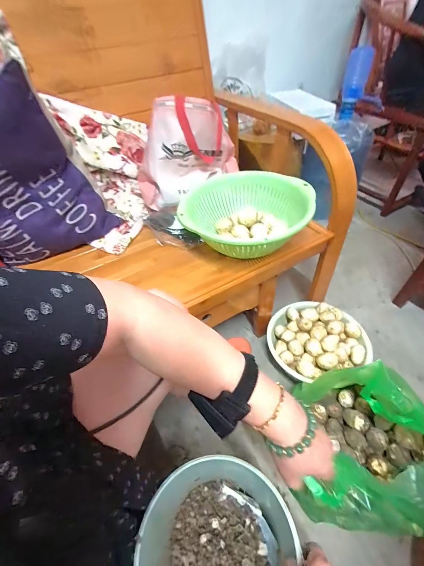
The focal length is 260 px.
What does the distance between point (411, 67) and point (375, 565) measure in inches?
57.06

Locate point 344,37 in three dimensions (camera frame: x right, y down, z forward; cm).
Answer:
(57.8, -107.1, 113.0)

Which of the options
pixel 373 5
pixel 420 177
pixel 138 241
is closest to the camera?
pixel 138 241

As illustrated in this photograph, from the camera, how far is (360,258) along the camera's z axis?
104.8 centimetres

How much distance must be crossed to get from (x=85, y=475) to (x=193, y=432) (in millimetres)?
434

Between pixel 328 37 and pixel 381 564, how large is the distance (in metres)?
1.69

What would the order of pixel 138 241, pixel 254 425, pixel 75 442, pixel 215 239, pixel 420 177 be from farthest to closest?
pixel 420 177
pixel 138 241
pixel 215 239
pixel 75 442
pixel 254 425

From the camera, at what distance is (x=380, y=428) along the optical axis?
1.888 feet

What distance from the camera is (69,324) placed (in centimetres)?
20.4

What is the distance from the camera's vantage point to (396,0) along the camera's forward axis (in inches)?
42.53

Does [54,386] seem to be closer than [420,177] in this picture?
Yes

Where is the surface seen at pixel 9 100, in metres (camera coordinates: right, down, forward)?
(-0.389, -0.349, 0.496)

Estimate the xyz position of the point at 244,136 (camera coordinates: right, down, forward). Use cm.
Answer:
(13.7, -61.0, 108.2)

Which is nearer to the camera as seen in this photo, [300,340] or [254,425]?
[254,425]

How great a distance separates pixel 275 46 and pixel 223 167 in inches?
23.74

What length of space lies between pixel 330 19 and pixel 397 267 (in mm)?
1016

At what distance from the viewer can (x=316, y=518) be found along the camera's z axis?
0.54 m

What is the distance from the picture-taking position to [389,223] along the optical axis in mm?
1288

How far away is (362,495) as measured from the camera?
1.541 ft

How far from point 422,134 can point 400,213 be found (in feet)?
1.30

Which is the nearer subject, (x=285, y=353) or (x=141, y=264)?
(x=141, y=264)

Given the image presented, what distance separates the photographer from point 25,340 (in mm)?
178

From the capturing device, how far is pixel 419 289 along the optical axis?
80.6cm
